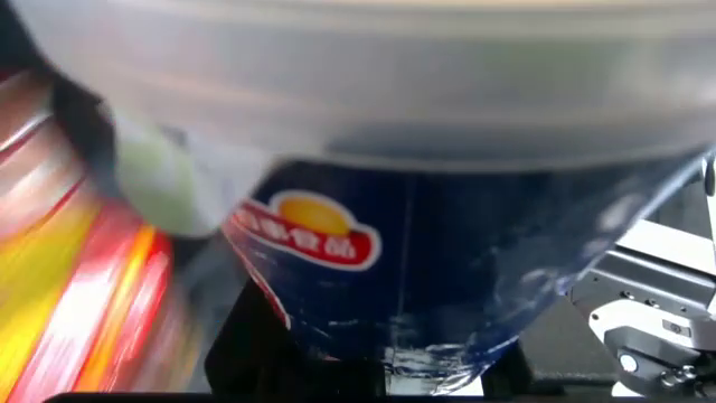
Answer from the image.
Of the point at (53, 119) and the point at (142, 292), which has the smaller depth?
the point at (142, 292)
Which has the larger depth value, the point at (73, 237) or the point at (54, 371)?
the point at (73, 237)
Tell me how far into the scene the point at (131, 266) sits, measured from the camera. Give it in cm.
approximately 16.2 cm
